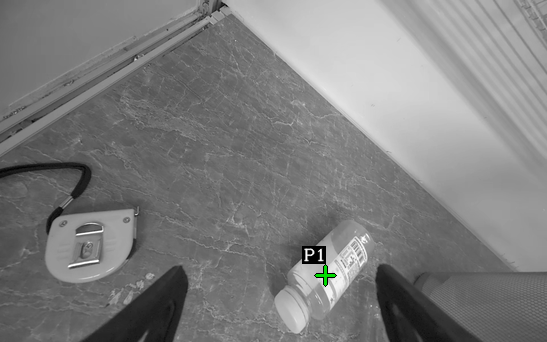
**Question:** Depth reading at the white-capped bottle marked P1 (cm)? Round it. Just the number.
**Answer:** 22

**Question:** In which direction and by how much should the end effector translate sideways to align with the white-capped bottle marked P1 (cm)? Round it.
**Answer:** right by 6

